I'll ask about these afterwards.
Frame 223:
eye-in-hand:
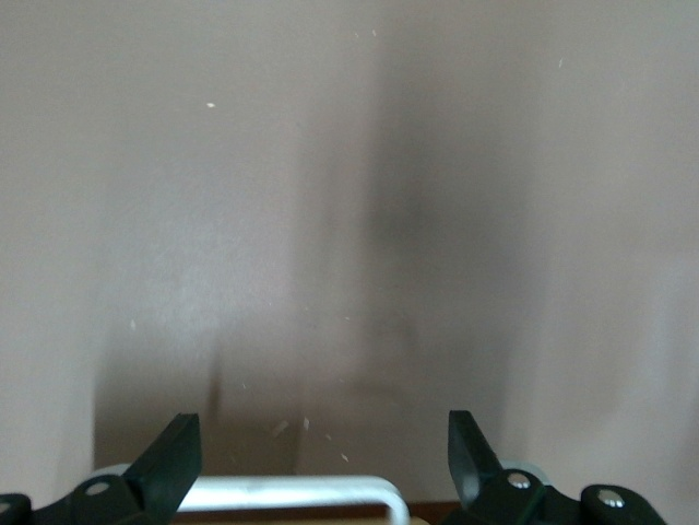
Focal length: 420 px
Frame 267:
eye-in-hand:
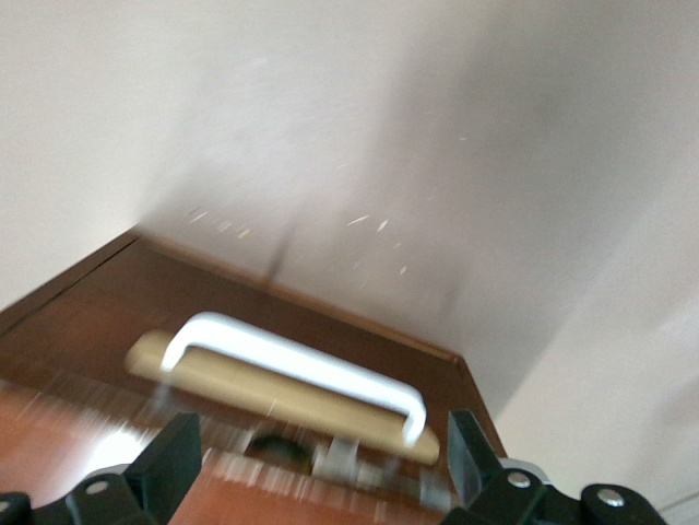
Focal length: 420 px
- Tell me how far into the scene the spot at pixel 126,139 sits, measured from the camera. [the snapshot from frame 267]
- It's 0.354 m away.
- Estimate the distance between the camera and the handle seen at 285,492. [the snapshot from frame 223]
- It's roughly 0.224 m from the lens.
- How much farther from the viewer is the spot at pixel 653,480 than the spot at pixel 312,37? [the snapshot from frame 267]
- Around 0.187 m, I think.
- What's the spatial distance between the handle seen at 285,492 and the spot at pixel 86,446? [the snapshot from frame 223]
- They're about 0.225 m apart.
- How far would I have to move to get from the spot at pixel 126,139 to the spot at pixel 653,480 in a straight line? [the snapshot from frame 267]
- About 0.690 m apart.
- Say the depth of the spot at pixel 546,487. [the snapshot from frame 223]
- The camera is 0.105 m from the spot at pixel 546,487.
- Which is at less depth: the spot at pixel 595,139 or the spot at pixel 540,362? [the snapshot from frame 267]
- Closer: the spot at pixel 595,139
